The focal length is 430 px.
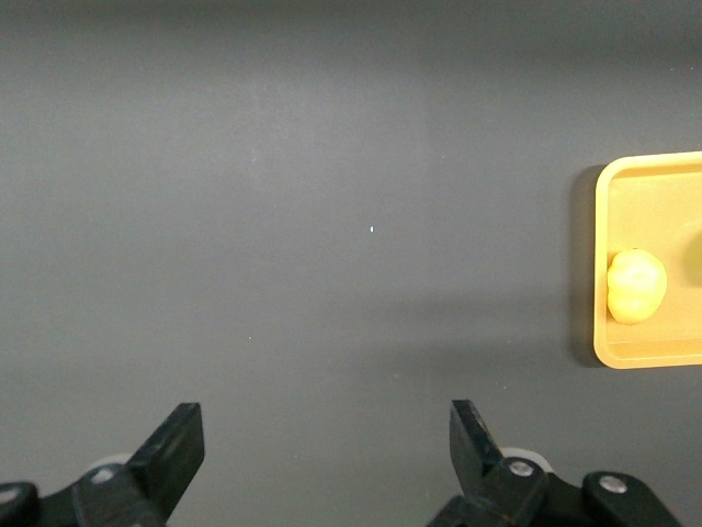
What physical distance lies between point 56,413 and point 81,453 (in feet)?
0.229

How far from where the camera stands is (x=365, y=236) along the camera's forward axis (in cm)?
54.8

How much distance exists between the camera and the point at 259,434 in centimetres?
59.8

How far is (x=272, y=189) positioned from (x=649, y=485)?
2.170ft

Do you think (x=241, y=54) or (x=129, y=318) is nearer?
(x=241, y=54)

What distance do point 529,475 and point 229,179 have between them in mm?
510

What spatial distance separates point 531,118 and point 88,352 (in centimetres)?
66.4

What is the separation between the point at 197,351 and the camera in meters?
0.581

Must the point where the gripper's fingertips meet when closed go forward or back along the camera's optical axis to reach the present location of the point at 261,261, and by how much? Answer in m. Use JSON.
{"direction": "forward", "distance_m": 0.394}

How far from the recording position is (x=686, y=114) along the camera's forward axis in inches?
20.17

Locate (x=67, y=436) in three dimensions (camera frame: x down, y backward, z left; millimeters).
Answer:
(243, -608, 414)

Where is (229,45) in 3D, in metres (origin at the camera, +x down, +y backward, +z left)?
(-0.272, -0.516, 0.152)

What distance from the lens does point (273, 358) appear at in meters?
0.579

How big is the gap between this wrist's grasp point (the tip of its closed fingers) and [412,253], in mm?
403

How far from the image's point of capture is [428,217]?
1.778 feet

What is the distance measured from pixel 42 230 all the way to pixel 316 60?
42.2cm

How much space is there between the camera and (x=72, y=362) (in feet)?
1.932

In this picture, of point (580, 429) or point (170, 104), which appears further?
point (580, 429)

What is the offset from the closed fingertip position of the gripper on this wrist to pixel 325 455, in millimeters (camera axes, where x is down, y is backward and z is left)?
(202, -436, 31)

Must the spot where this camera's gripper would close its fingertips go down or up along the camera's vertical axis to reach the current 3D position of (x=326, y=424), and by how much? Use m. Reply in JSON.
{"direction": "down", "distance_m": 0.156}

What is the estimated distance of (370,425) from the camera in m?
0.591

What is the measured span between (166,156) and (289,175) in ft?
0.522

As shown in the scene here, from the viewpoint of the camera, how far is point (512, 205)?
53.6 cm

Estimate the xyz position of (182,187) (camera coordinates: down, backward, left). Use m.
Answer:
(-0.104, -0.545, 0.221)
